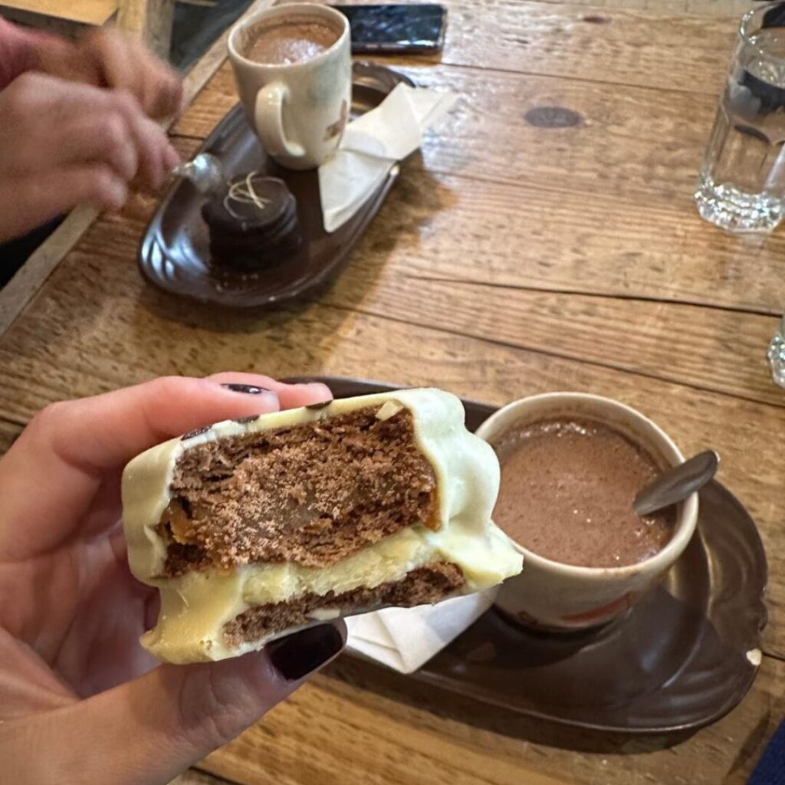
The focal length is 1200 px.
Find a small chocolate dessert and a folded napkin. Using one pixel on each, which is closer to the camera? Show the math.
Small chocolate dessert: at (252, 224), depth: about 69.0 cm
Folded napkin: at (377, 149), depth: about 76.3 cm
Comparison: 69.0 < 76.3
Closer: small chocolate dessert
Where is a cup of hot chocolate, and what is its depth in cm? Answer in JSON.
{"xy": [583, 508], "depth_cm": 54.0}
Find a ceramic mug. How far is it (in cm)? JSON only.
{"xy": [576, 583], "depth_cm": 49.5}
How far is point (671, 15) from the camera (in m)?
0.855
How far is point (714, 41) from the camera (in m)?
0.831
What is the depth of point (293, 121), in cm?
73.4
